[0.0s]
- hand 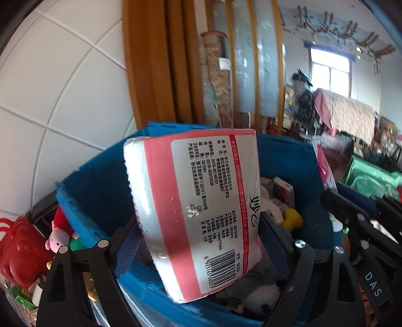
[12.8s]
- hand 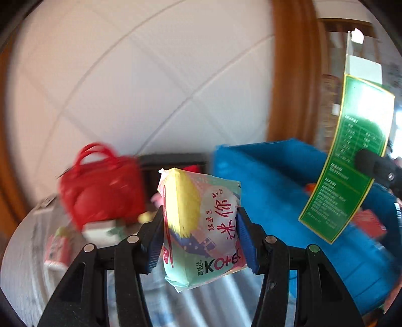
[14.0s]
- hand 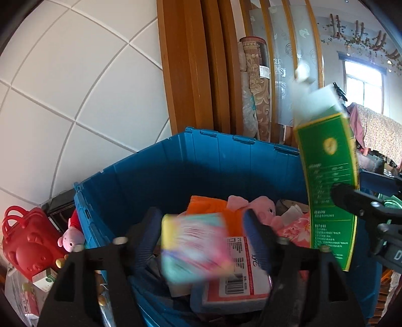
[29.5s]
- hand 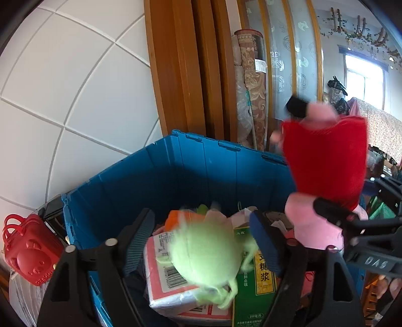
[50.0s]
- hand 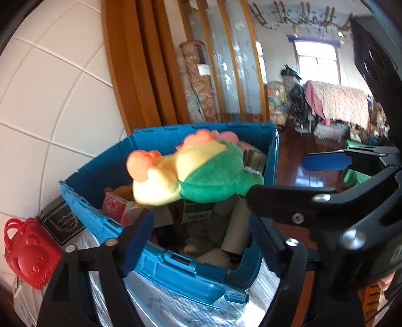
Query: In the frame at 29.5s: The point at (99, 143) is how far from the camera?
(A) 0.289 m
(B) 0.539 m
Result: B
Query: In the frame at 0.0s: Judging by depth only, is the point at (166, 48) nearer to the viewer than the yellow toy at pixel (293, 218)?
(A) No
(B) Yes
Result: A
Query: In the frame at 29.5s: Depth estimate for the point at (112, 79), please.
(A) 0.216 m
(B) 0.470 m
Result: B
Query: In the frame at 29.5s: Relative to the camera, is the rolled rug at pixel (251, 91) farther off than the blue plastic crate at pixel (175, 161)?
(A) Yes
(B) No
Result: A
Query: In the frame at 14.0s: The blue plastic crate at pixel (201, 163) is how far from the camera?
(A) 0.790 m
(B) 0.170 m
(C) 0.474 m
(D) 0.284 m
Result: C
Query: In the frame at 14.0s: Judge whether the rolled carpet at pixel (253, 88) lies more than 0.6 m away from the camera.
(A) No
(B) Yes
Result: B
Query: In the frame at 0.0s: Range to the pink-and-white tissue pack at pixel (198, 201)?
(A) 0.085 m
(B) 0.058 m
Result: A
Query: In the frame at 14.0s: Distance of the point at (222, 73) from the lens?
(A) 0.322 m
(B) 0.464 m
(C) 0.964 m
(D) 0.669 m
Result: D
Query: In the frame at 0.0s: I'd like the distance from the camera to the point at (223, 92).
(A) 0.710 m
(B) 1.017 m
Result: B
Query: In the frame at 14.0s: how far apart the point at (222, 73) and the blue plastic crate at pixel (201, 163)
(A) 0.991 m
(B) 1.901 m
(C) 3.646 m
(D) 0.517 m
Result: D
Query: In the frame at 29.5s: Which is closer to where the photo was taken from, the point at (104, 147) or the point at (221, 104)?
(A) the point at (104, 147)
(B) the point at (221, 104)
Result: A
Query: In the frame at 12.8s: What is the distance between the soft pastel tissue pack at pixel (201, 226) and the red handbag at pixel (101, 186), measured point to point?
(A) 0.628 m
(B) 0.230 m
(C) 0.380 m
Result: C
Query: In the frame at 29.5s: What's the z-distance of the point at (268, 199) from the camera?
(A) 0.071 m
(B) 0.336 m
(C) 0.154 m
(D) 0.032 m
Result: B
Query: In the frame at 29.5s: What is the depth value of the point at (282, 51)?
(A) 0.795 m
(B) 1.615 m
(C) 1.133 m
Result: A
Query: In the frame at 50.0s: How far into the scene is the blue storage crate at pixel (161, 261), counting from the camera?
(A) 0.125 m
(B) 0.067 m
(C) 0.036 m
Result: A
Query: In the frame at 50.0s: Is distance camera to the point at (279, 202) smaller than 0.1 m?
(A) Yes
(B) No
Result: A
